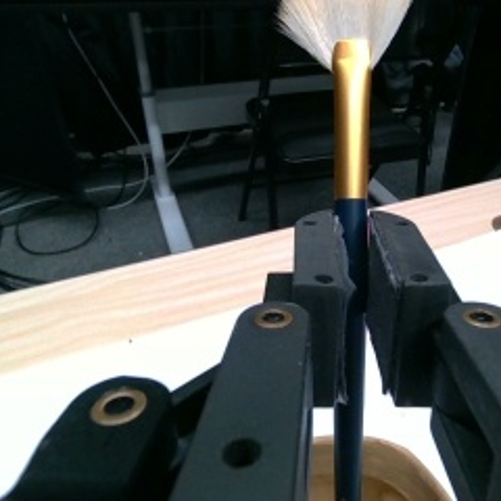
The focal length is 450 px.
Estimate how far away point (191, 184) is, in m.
1.658
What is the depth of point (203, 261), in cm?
34.5
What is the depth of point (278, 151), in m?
1.024
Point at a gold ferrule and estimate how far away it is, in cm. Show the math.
Location: (353, 67)
Opposite edges: (351, 40), (351, 197)
Apparent size = 197 - 40 = 157 px
Actual size: about 3.3 cm
Depth = focal length * actual size / apparent size = 450 * 3.3 / 157 = 9.5 cm
